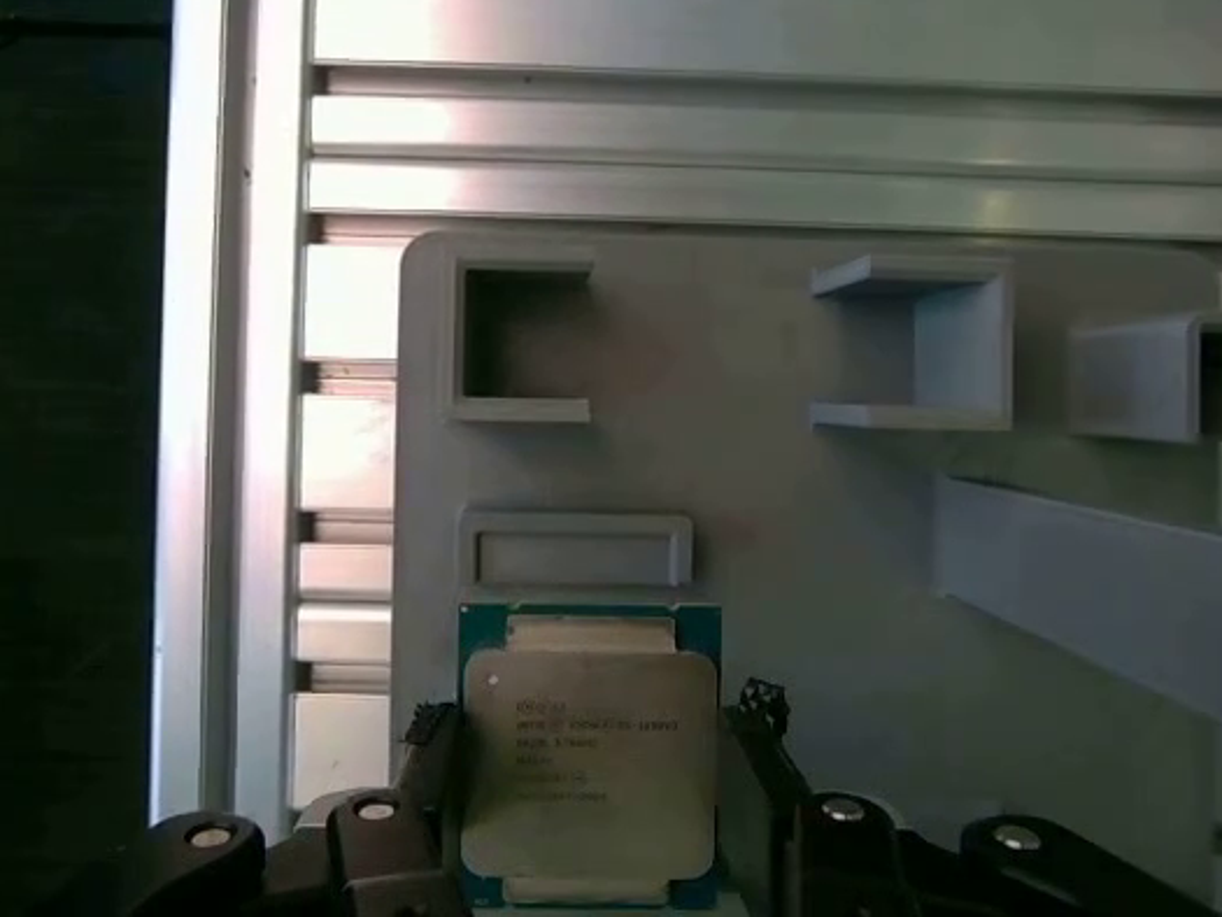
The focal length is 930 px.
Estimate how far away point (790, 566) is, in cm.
24.0
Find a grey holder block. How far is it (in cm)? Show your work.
Position in the image: (1178, 380)
Edge pixels: (1175, 317), (1175, 441)
Apparent size = 441 - 317 = 124 px
Physical size ≈ 2.8 cm
Depth = focal length · physical size / apparent size = 930 · 2.8 / 124 = 21.0 cm
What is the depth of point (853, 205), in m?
0.248
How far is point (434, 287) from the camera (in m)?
0.241
